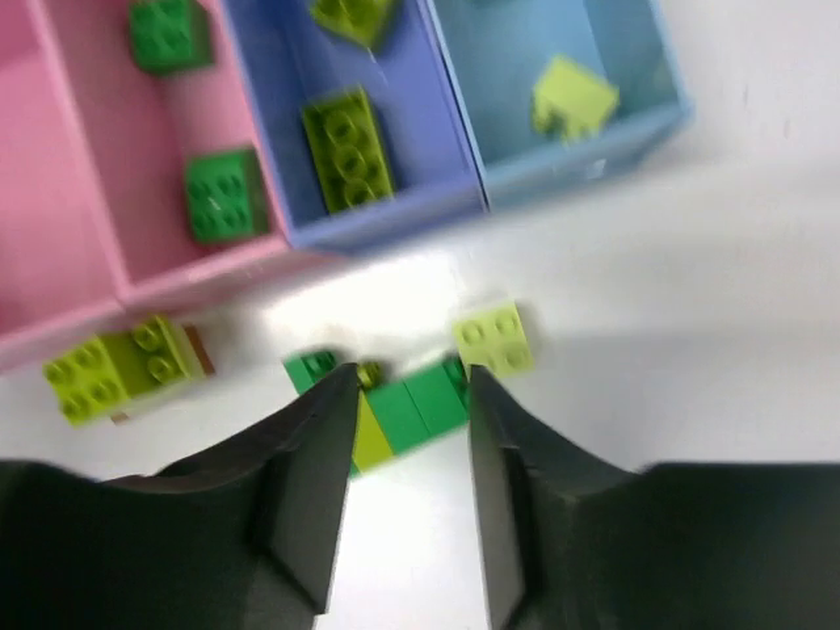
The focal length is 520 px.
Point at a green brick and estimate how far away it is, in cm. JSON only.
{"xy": [226, 189], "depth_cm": 25.0}
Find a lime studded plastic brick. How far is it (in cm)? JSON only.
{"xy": [343, 131], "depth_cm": 24.2}
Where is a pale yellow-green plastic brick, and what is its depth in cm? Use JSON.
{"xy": [491, 340], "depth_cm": 23.6}
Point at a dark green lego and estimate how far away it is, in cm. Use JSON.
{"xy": [307, 368], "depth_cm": 23.9}
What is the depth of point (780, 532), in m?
0.031
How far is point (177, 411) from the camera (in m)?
0.282
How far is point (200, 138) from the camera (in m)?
0.269
